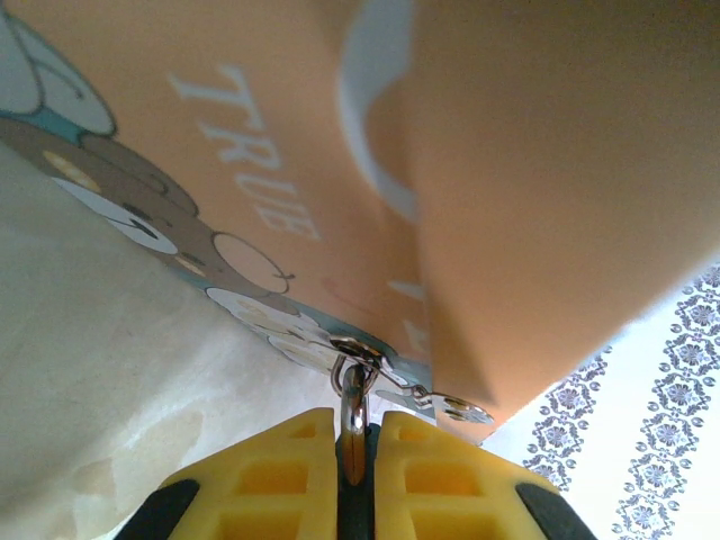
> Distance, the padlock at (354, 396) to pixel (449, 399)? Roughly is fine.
Close to 23 millimeters.
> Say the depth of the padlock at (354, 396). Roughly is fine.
That's 84 millimeters.
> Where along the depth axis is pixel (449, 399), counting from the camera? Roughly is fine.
It's 95 millimeters away.
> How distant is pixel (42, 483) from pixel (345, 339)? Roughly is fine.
About 62 millimeters.
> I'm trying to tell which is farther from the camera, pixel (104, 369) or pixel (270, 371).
pixel (270, 371)
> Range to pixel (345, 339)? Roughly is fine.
Close to 93 millimeters.
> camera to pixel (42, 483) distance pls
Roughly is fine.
80 millimeters from the camera.
